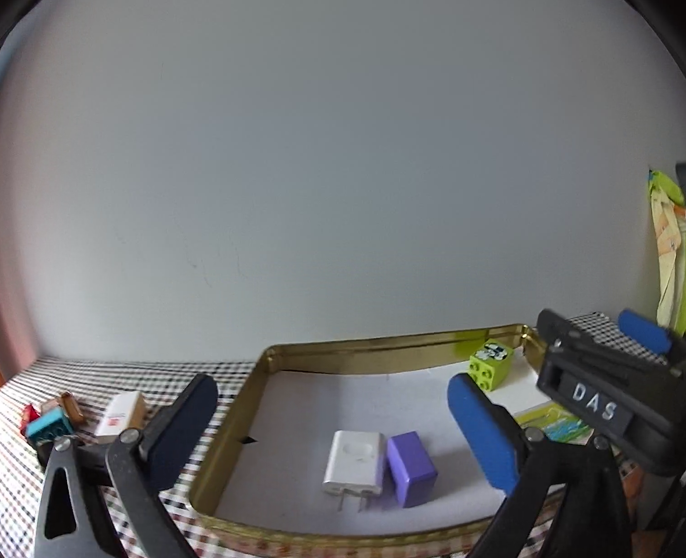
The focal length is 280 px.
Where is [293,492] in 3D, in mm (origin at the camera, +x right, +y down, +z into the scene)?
(-31, 135, 136)

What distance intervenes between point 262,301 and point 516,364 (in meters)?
0.283

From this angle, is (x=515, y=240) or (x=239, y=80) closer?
(x=239, y=80)

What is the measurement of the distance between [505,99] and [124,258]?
525 millimetres

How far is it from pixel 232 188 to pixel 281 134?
0.077 metres

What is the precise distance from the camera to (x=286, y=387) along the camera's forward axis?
0.788ft

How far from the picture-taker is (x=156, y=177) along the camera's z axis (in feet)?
0.855

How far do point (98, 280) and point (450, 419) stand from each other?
466 mm

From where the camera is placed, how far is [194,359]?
318 millimetres

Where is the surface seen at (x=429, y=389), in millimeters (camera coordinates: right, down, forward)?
(80, 99, 232)

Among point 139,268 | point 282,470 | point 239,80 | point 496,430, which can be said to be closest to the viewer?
point 496,430

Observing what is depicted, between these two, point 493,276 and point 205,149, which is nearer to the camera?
point 205,149

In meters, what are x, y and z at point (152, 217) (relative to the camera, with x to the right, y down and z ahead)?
(-0.228, -0.078, 0.273)

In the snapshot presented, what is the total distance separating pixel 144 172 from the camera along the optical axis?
10.16 inches

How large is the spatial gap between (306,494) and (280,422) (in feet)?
0.238

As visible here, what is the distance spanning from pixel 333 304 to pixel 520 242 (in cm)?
24.2

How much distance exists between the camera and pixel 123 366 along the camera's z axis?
0.989ft

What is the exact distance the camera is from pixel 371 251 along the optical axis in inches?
11.50

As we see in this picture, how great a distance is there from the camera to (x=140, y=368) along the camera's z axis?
0.295 m

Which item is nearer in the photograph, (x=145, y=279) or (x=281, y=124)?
(x=281, y=124)

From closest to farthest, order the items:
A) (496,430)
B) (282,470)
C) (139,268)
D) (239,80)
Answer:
(496,430) → (282,470) → (239,80) → (139,268)

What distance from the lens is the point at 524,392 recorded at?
20.2 cm

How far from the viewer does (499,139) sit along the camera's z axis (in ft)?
0.861
